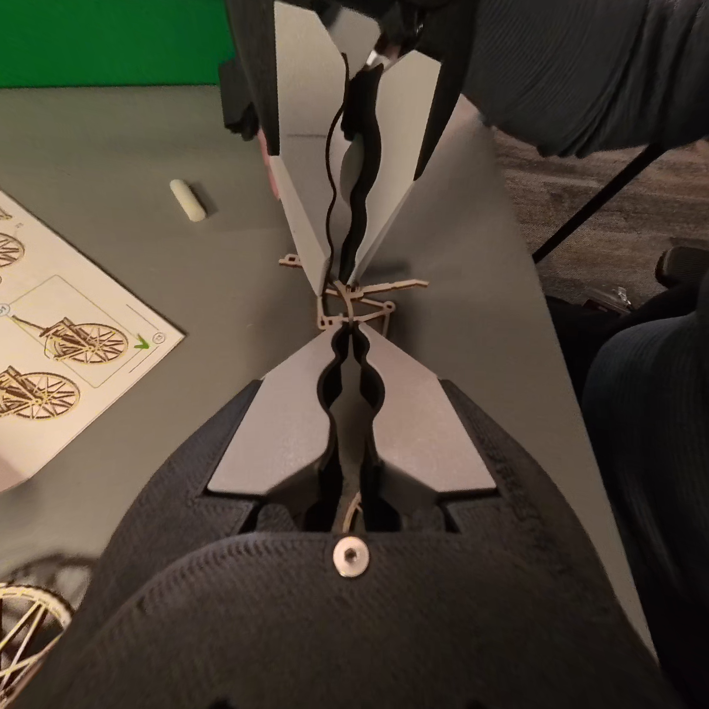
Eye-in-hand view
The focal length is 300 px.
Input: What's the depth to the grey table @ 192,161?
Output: ~7.9 inches
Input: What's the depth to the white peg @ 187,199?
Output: ~7.1 inches
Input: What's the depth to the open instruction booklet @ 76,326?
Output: ~6.1 inches
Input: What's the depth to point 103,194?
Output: ~7.2 inches
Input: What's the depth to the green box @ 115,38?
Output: ~7.4 inches
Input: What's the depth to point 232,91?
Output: ~5.0 inches
